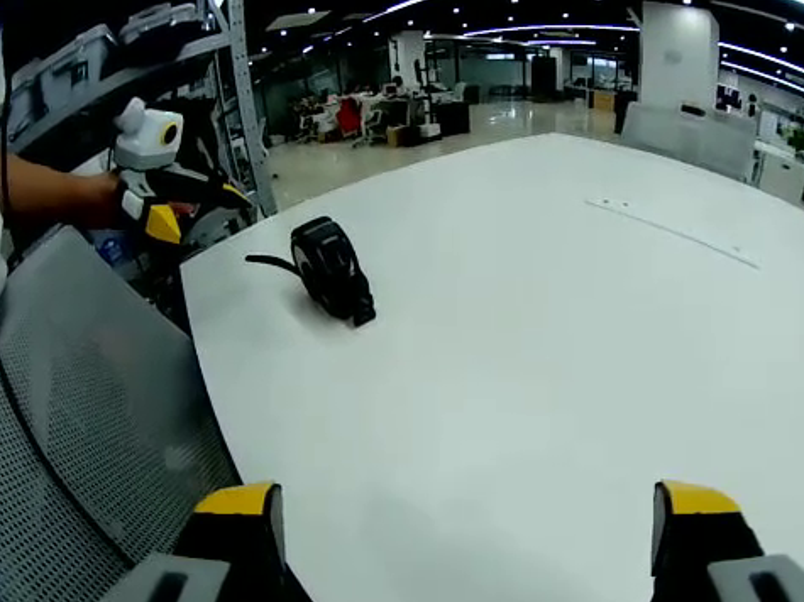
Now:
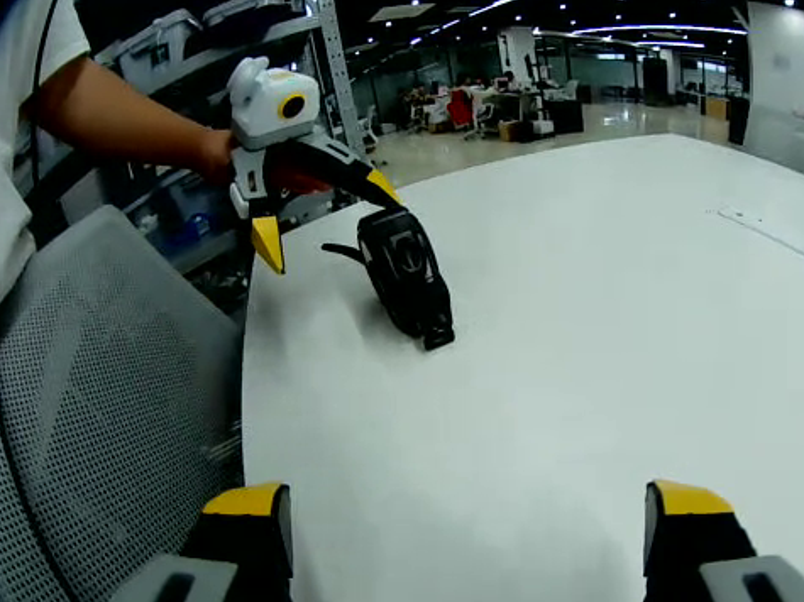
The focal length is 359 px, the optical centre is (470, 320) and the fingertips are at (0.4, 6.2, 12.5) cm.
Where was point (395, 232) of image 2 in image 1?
[325, 237]
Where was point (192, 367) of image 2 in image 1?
[155, 367]
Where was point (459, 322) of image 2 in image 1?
[379, 304]
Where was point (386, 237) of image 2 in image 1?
[319, 242]
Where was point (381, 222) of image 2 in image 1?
[313, 230]
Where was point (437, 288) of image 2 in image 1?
[358, 279]
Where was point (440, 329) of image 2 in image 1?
[364, 310]
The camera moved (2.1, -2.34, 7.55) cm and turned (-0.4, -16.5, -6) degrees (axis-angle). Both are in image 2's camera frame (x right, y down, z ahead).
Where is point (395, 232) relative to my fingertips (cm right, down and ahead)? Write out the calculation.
Match in image 1: (325, 237)
Lens distortion: too large to triangulate
Depth ~ 24.7 cm
Right of the camera ~ -5.4 cm
Down from the camera ~ -6.3 cm
From the fingertips = (right, down, depth) - fingertips = (-5.4, -6.3, 24.7) - (0.4, 6.2, 12.5) = (-5.8, -12.5, 12.2) cm
Between the fingers? no
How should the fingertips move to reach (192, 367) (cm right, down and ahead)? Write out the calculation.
Match in image 1: (155, 367)
Lens distortion: too large to triangulate
Depth ~ 22.8 cm
Right of the camera ~ -23.0 cm
Down from the camera ~ 3.9 cm
From the fingertips = (right, down, depth) - fingertips = (-23.0, 3.9, 22.8) - (0.4, 6.2, 12.5) = (-23.4, -2.3, 10.3) cm
Between the fingers? no
